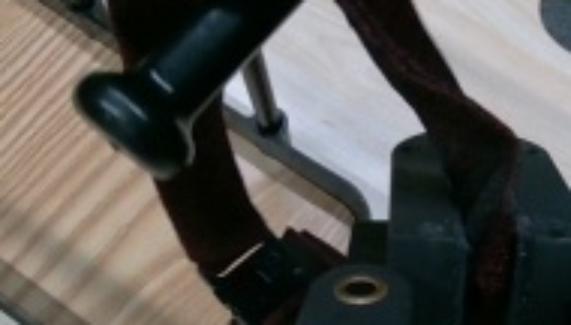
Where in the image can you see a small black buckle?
[274, 278]

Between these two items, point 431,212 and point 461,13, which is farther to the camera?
point 461,13

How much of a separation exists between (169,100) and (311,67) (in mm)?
235

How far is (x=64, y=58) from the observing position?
0.284 m

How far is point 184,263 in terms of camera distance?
248mm

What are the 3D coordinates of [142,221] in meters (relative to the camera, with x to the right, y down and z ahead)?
(-0.051, 0.021, 0.256)

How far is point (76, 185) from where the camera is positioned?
0.263 m

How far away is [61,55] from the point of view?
0.934 feet

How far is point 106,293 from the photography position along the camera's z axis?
0.246m

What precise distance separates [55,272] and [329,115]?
118 millimetres

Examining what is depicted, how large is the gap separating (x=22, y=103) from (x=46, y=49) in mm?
25

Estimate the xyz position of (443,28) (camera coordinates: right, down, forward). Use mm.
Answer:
(72, -61, 291)

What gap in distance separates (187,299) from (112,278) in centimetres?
2.8

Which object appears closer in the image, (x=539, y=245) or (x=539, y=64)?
(x=539, y=245)

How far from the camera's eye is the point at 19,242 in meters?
0.256

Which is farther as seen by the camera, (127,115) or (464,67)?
(464,67)

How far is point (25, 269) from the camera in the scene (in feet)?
0.827

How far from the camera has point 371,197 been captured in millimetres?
262
